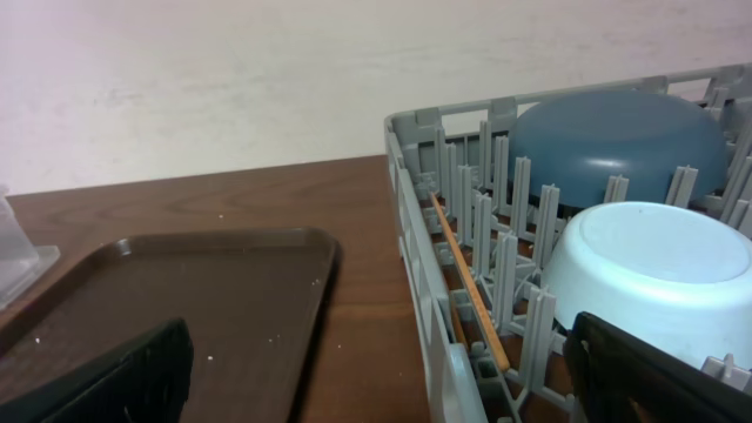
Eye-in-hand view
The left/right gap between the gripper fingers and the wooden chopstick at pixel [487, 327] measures 8.0 centimetres right.
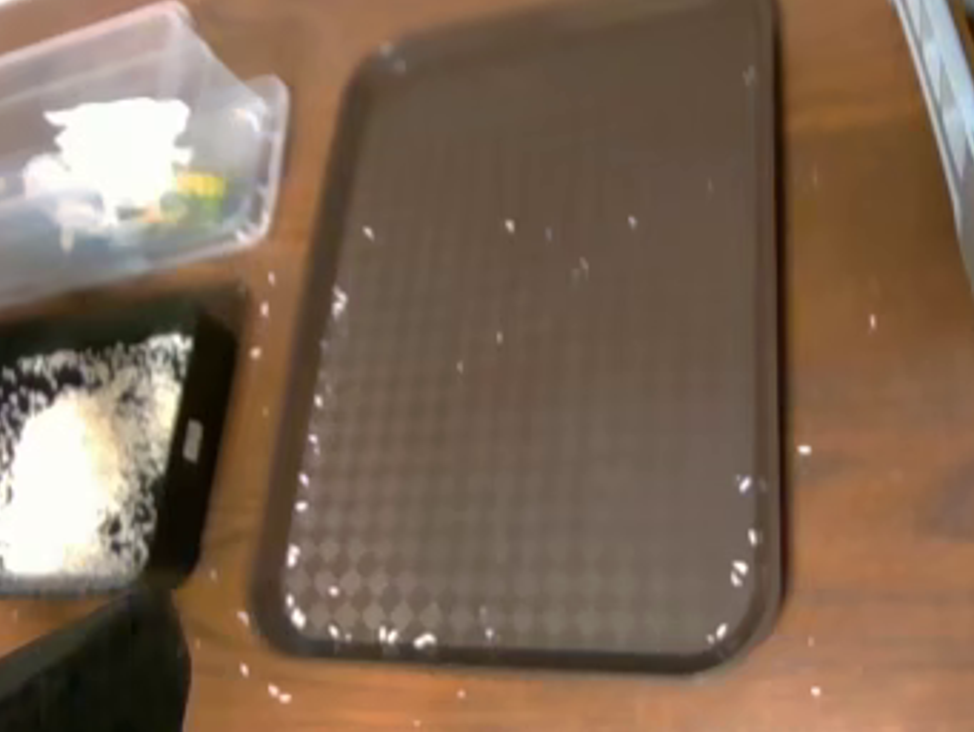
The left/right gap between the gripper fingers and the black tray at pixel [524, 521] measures 5.5 centimetres left.
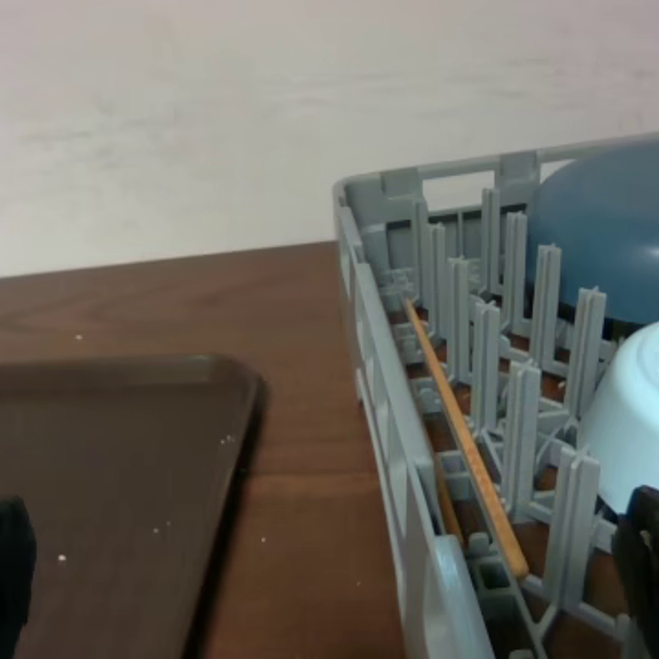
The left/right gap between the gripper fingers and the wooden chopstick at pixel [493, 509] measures 8.0 centimetres right.
